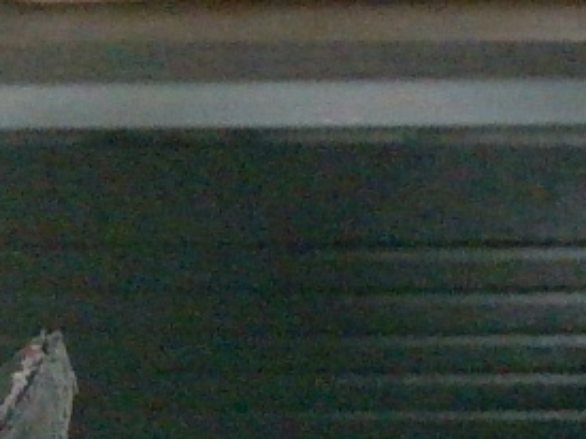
In this image, the depth of the spot at (152,188) is roughly 32.5 cm.
The depth of the spot at (324,177) is 31.8 cm.
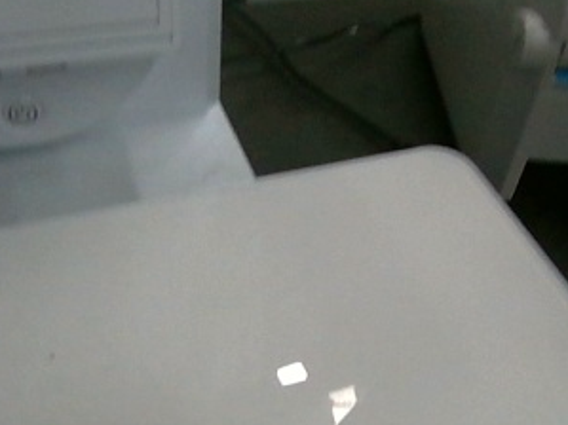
In this image, the depth of the spot at (206,399) is roughly 26.1 cm.
The depth of the spot at (166,370) is 26.7 cm.
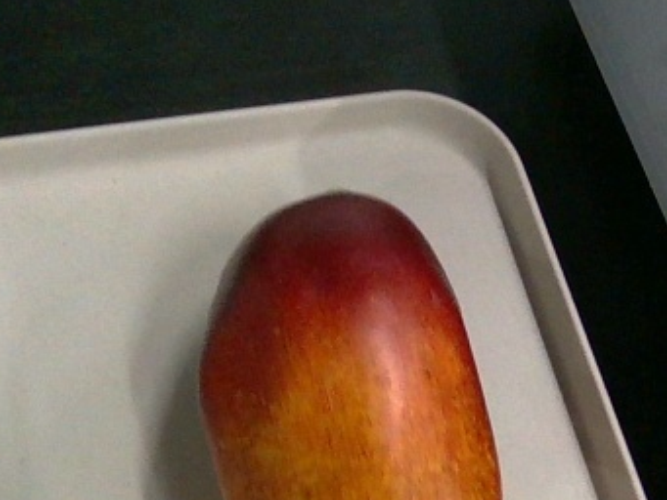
In this image, the depth of the spot at (141,266) is roughly 23.3 cm.
The depth of the spot at (306,57) is 27.6 cm.
